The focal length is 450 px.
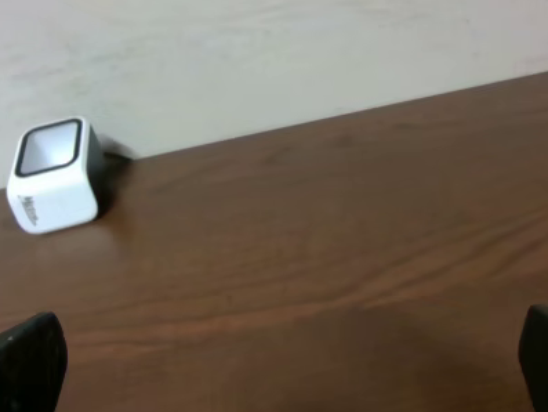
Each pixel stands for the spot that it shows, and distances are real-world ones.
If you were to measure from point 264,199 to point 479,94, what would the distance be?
31.8cm

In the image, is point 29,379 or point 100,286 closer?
point 29,379

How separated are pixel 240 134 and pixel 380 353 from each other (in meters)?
0.395

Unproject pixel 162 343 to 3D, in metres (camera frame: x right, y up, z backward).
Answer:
(-0.080, -0.098, -0.327)

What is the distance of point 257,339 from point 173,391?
0.063 metres

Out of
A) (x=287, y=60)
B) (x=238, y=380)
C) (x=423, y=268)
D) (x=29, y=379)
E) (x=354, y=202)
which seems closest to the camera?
(x=29, y=379)

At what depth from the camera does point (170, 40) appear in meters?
0.538

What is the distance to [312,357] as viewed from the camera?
287mm

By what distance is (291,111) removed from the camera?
593 mm

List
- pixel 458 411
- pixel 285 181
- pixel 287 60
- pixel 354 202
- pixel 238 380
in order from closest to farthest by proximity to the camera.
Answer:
pixel 458 411 < pixel 238 380 < pixel 354 202 < pixel 285 181 < pixel 287 60

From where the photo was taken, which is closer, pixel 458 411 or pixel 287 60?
pixel 458 411

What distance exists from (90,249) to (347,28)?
1.271ft

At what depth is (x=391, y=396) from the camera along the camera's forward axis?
0.834 ft

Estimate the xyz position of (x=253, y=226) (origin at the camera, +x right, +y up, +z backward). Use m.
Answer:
(-0.019, -0.018, -0.423)

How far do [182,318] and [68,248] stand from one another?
189mm

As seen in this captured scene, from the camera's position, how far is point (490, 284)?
0.304 meters

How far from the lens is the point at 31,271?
44.3 cm

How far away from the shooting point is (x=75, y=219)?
0.494m

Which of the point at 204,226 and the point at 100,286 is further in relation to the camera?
the point at 204,226

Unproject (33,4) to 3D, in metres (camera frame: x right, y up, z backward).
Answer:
(-0.276, 0.231, -0.510)

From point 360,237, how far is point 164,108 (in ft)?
1.099

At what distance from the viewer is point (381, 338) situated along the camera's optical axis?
0.287 meters

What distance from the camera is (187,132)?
1.976 feet
